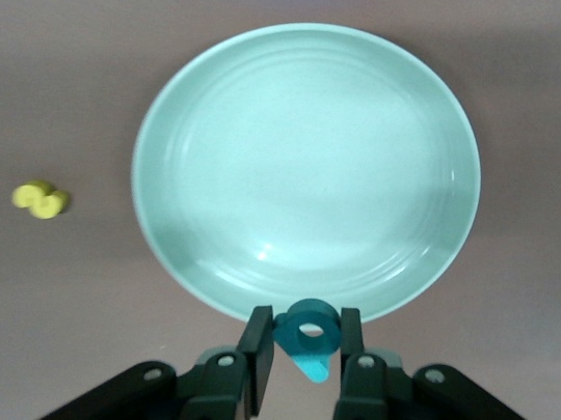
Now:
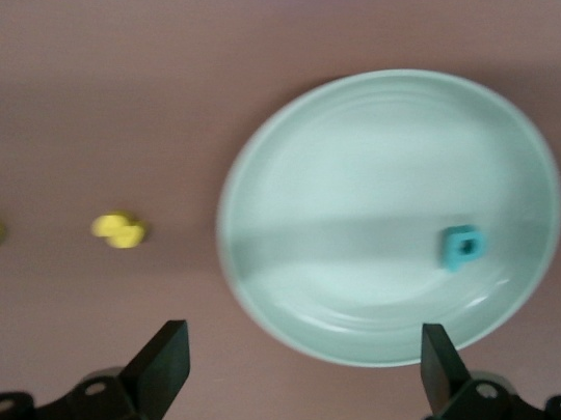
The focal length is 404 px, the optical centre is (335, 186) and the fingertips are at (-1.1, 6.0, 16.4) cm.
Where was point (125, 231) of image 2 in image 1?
[45, 201]
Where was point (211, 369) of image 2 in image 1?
[154, 337]
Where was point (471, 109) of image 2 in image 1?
[385, 66]
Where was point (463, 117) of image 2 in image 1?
[378, 78]
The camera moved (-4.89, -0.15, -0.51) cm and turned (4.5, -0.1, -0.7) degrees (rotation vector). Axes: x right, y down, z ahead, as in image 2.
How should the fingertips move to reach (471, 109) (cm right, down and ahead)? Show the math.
Match in image 1: (385, 66)
Lens distortion: small
With the camera's turn undone = (385, 66) rotated by (-4.5, 0.1, 0.7) degrees = (386, 100)
Parallax in x = 386 - 471 = -85 px
Pixels from centre = 386 - 335 = 51 px
Depth = (focal length * move right - pixels from centre * move ahead) / parallax = (404 * (-4.89) - 51 * (-0.51)) / (-85) = (-1975.56 - (-26.01)) / (-85) = -1949.55 / (-85) = 22.9 cm
Right of the camera = (x - centre x) * depth / focal length = (471 - 335) * 22.9 / 404 = 7.7 cm
Down from the camera = (y - centre y) * depth / focal length = (109 - 186) * 22.9 / 404 = -4.4 cm
From the fingertips = (right, down, depth) - fingertips = (7.7, -4.4, 22.9) - (-1.1, 6.0, 16.4) = (8.8, -10.4, 6.5) cm
If I closed now, would that point be between the fingertips? no
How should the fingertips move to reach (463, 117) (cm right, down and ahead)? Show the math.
Match in image 1: (378, 78)
Lens distortion: small
With the camera's turn undone = (378, 78) rotated by (-4.5, 0.1, 0.7) degrees = (379, 112)
Parallax in x = 379 - 463 = -84 px
Pixels from centre = 379 - 335 = 44 px
Depth = (focal length * move right - pixels from centre * move ahead) / parallax = (404 * (-4.89) - 44 * (-0.51)) / (-84) = (-1975.56 - (-22.44)) / (-84) = -1953.12 / (-84) = 23.3 cm
Right of the camera = (x - centre x) * depth / focal length = (463 - 335) * 23.3 / 404 = 7.4 cm
Down from the camera = (y - centre y) * depth / focal length = (117 - 186) * 23.3 / 404 = -4.0 cm
From the fingertips = (right, down, depth) - fingertips = (7.4, -4.0, 23.3) - (-1.1, 6.0, 16.4) = (8.5, -10.0, 6.9) cm
If I closed now, would that point be between the fingertips? no
